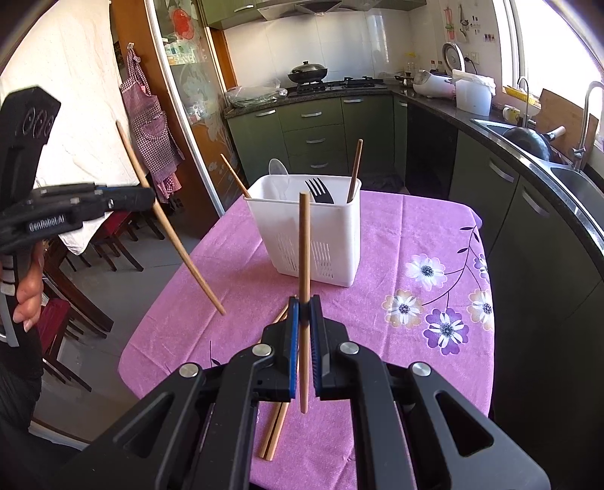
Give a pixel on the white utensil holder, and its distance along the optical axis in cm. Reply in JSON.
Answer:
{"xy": [321, 241], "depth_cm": 29.1}

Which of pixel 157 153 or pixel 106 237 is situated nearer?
pixel 157 153

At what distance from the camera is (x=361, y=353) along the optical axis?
7.4 cm

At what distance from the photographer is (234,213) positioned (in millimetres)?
566

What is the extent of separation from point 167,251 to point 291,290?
1735 mm

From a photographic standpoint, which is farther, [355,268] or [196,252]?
[196,252]

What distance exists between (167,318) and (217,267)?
0.144m

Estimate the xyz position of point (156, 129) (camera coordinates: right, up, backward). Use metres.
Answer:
(-0.807, 0.670, -0.997)

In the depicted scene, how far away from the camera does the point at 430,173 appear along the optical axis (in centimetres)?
112.4

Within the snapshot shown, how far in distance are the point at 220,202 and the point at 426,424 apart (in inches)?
62.58

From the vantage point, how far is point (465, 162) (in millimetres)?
728

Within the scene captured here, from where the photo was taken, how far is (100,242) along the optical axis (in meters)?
1.364

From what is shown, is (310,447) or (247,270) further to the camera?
(247,270)

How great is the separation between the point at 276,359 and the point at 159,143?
4.637ft

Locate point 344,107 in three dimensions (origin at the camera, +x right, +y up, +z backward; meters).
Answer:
(0.321, 1.031, -1.455)

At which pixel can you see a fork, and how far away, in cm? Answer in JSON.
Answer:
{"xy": [319, 190], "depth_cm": 30.5}

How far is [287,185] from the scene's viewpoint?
316mm

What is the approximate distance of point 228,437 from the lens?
0.141ft

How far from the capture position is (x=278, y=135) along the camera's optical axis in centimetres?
163.9
